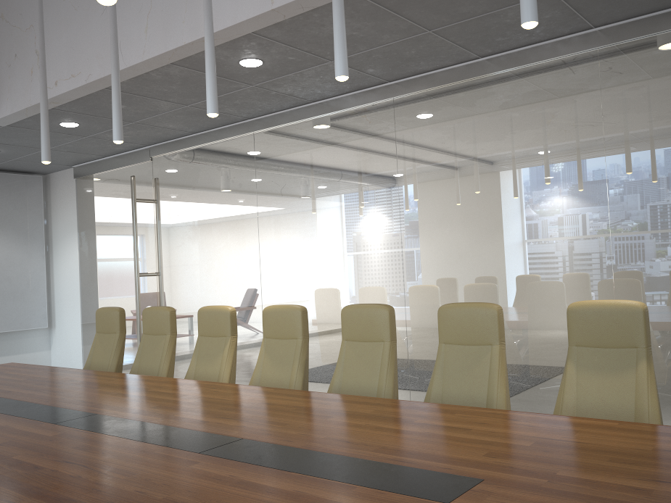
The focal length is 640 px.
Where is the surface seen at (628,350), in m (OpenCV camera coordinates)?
(1.59, 0.54, 3.47)

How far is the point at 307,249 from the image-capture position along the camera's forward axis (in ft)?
23.5

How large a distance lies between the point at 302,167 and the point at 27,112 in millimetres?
2955

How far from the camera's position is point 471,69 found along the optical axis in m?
5.87

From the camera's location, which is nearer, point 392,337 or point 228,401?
point 228,401

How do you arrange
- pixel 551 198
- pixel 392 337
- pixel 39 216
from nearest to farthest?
pixel 392 337, pixel 551 198, pixel 39 216

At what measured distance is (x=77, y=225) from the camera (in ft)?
33.3

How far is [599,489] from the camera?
2077 mm

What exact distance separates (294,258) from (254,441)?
174 inches

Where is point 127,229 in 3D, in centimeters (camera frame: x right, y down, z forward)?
(-299, -32, 932)

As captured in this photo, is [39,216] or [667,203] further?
[39,216]

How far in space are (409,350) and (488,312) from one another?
2.52 m

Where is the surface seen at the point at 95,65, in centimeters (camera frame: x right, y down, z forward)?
(-218, -169, 587)

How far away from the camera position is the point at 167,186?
8725 mm

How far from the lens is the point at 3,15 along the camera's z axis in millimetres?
6963

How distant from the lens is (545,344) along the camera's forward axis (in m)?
5.49

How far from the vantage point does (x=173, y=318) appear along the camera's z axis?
5.90 meters

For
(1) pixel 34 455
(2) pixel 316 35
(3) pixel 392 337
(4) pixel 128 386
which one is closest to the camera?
(1) pixel 34 455

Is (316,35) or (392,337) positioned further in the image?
(316,35)

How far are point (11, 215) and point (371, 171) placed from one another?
6508mm

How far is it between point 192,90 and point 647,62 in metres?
4.11

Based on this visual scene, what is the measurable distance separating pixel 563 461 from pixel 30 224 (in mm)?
9922

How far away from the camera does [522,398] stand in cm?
562
